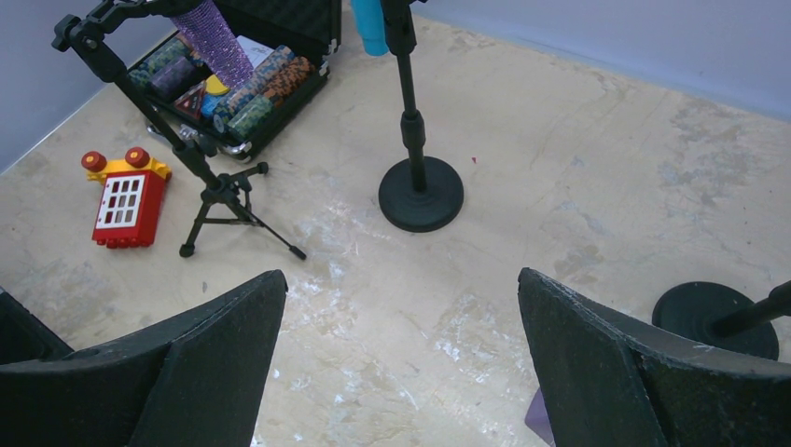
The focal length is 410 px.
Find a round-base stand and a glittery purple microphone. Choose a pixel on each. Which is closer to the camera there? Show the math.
Round-base stand: at (419, 211), depth ≈ 50.2 cm
Glittery purple microphone: at (201, 23), depth ≈ 33.7 cm
Comparison: 33.7 < 50.2
Closer to the camera: glittery purple microphone
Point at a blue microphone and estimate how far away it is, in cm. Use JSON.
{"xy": [371, 39], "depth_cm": 34.7}
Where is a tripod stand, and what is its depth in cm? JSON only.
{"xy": [77, 33], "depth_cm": 27.6}
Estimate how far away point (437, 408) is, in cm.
41.1
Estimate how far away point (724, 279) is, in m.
0.439
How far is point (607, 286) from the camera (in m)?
0.450
